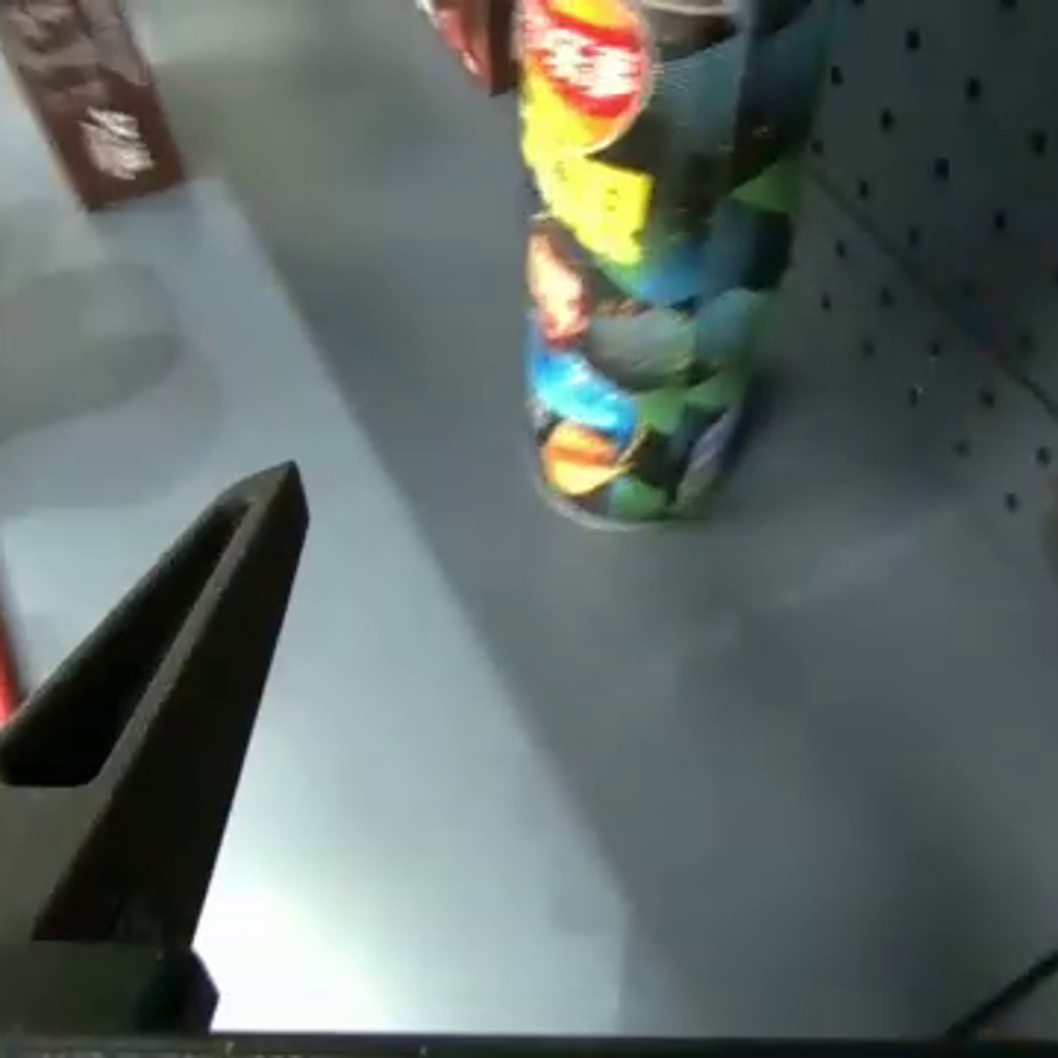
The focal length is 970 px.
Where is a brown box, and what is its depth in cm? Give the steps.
Position in the image: (83, 121)
Edge pixels: (38, 113), (144, 63)
Apparent size = sqrt((144 - 38)**2 + (113 - 63)**2) = 117 px
Actual size ~ 4.2 cm
Depth = focal length * actual size / apparent size = 970 * 4.2 / 117 = 34.8 cm
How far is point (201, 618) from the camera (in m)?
0.092
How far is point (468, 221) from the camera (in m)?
0.335
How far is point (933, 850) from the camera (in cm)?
22.5
